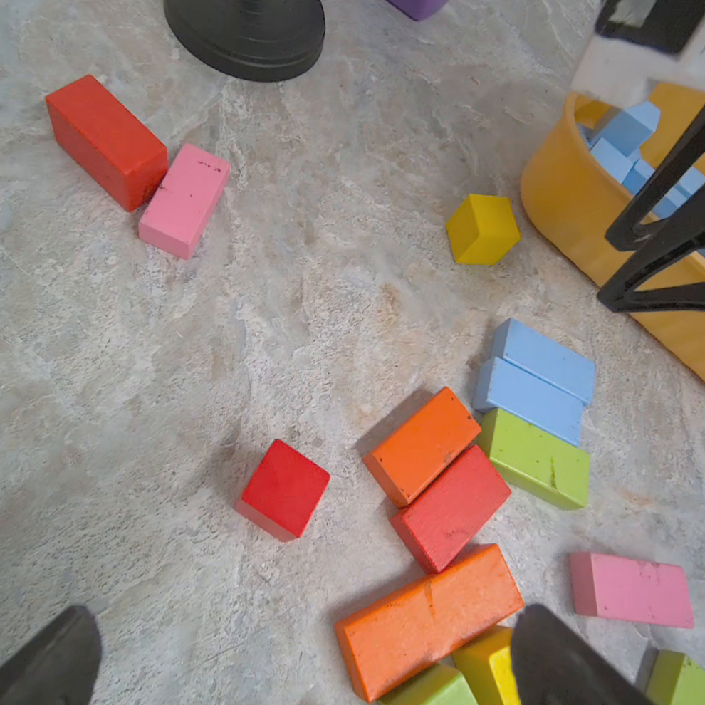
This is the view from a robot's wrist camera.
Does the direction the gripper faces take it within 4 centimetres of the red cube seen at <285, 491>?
no
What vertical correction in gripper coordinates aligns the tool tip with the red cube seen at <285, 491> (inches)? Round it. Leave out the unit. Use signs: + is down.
2
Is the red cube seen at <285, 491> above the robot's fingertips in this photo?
yes
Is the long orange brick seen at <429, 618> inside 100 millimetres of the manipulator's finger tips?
no
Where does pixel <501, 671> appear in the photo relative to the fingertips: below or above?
below
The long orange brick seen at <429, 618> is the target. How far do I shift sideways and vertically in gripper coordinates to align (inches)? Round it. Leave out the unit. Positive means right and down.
[2, 4]
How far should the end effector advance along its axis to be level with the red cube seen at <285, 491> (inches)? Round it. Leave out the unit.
3
